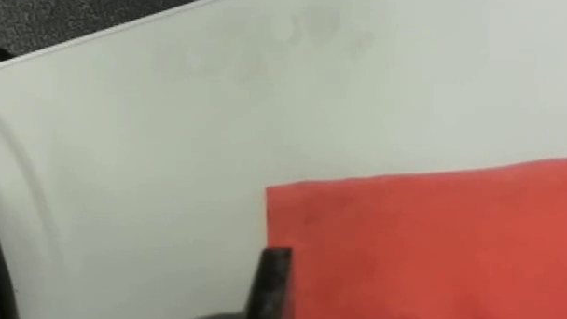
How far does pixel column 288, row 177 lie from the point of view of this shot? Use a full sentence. The range from the camera to pixel column 288, row 177 is 29.7 cm.
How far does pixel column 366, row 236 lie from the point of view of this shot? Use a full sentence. The range from the camera to pixel column 366, row 236 is 28.2 cm.
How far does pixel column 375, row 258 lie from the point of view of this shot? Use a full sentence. The range from the camera to pixel column 375, row 258 is 27.9 cm.
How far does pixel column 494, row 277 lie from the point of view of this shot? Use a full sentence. The range from the camera to pixel column 494, row 277 is 26.6 cm.
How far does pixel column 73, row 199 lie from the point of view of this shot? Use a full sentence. The range from the camera to pixel column 73, row 199 is 31.1 cm.
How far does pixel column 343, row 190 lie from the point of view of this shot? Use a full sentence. The range from the camera to pixel column 343, row 190 is 28.9 cm.
